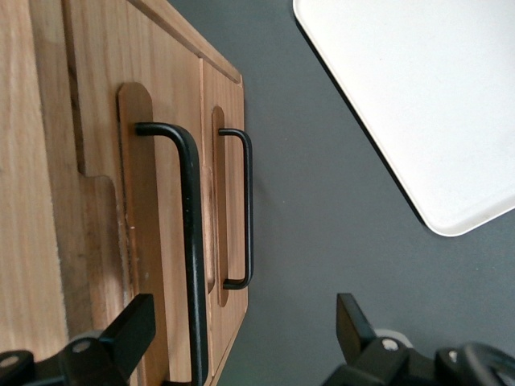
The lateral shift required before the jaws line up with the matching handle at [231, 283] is 2cm left.
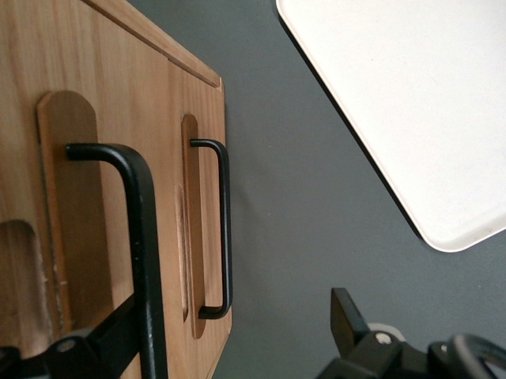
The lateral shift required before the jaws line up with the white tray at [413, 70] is 19cm right.
